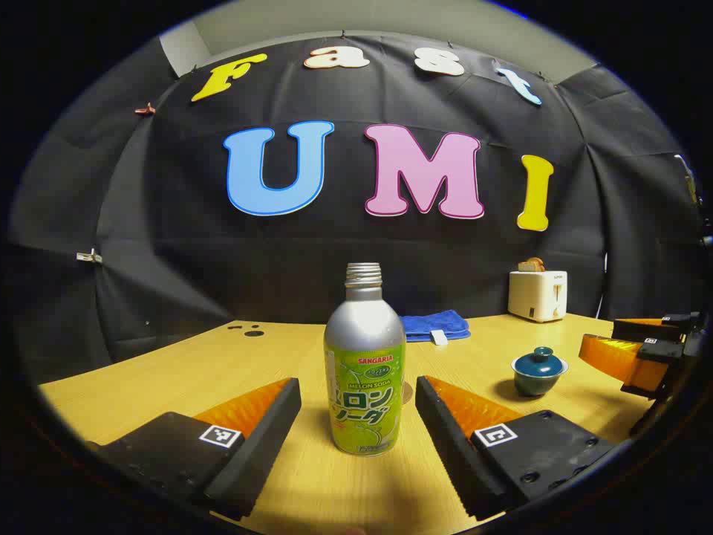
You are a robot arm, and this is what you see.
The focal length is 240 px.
I'm wondering how far point (357, 241) is from the dark teal teacup at (540, 371). In cm, please.
52.2 cm
Please compute the straight-line distance between point (349, 448) and point (561, 300). In cm, please.
73.2 cm
What's the camera depth reading for the dark teal teacup at (540, 371), in cm?
18.7 cm
how far away is point (543, 362) from the camera in this shot
In cm, please.
20.1 cm
How far does the camera sit from point (357, 241), in cm?
61.7 cm
